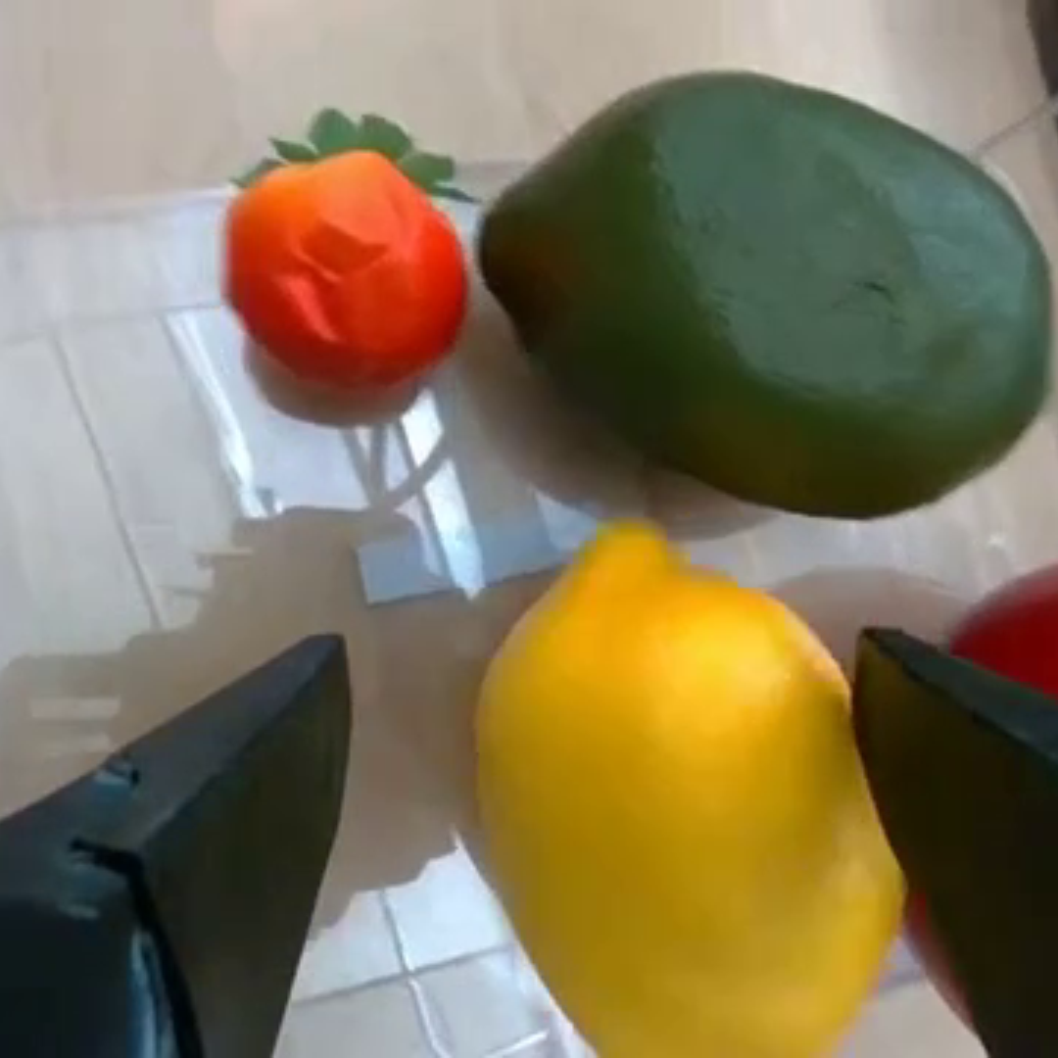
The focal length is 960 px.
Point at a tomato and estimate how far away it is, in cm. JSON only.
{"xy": [345, 263], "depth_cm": 11.6}
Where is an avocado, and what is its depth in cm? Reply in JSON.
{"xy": [783, 289], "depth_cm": 11.1}
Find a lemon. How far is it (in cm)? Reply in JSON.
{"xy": [665, 794], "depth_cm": 10.1}
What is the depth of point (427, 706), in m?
0.147
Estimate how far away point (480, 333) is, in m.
0.153
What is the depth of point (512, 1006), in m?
0.146
